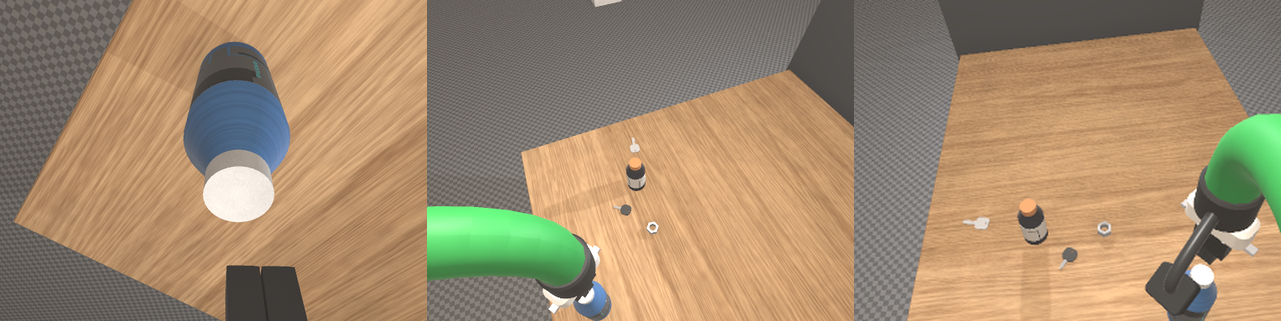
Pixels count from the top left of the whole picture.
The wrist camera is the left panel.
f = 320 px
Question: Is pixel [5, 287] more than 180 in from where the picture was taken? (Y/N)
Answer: N

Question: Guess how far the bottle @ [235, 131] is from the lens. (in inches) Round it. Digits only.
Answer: 6

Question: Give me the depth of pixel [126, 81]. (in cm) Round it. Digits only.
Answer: 27

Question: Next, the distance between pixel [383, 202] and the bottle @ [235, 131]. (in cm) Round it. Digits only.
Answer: 25

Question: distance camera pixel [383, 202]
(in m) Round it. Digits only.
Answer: 0.33

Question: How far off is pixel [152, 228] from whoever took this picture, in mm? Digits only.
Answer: 363

